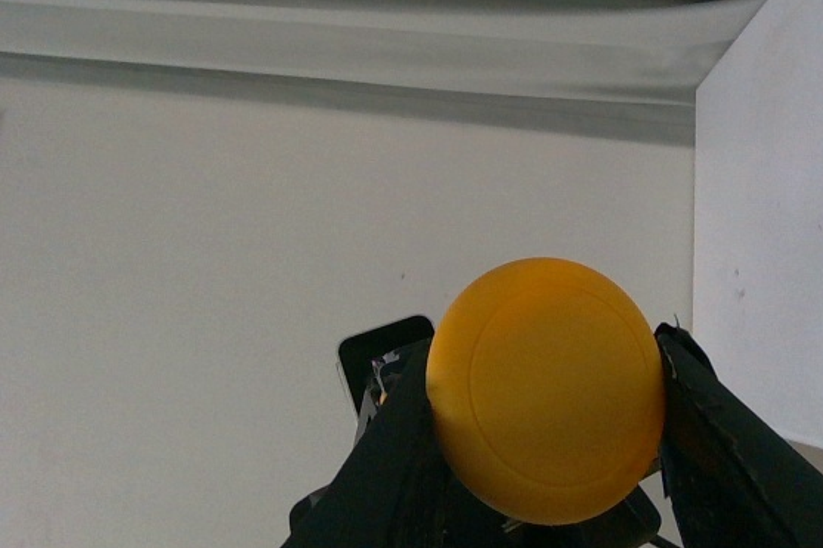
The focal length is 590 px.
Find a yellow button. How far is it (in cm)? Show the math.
Pixel: (547, 380)
Endpoints: (545, 259), (545, 523)
Apparent span = 523 - 259 = 264 px
True span ~ 3.8 cm
Distance = focal length * true span / apparent span = 590 * 3.8 / 264 = 8.5 cm
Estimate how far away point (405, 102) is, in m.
0.906
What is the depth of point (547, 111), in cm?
90.7
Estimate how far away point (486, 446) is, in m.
0.081
